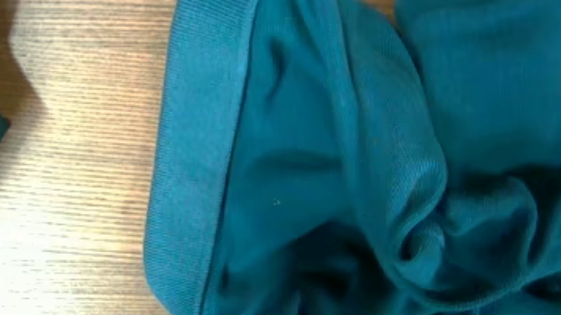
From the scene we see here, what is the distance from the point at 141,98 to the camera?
22.5cm

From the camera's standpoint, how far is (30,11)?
20.8cm

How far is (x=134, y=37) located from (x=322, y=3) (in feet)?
0.285

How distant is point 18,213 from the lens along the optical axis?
0.752 feet

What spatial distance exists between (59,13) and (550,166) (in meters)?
0.218

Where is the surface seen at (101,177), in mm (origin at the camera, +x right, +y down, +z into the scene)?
(-84, 9, 231)

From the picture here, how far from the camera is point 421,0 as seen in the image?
218 mm

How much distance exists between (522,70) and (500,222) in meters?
0.061

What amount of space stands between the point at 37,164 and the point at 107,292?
73mm

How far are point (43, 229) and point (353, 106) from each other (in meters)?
0.156

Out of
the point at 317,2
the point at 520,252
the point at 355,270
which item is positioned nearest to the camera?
the point at 317,2

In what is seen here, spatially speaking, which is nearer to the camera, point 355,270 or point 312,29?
point 312,29

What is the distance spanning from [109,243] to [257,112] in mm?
102

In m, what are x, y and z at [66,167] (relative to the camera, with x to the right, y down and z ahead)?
(-0.099, 0.005, 0.228)

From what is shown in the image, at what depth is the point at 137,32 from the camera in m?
0.218

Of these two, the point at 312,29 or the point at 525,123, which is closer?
the point at 312,29

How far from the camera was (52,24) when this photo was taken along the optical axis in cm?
21.1

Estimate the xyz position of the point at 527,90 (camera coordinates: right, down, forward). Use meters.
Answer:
(0.097, -0.026, 0.216)

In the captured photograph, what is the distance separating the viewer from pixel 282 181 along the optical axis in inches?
8.57

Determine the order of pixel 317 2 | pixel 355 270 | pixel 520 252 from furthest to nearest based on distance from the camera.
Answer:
pixel 355 270, pixel 520 252, pixel 317 2

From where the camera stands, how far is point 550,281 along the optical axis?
250 mm

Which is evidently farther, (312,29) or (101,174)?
(101,174)

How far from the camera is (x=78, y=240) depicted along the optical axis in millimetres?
237
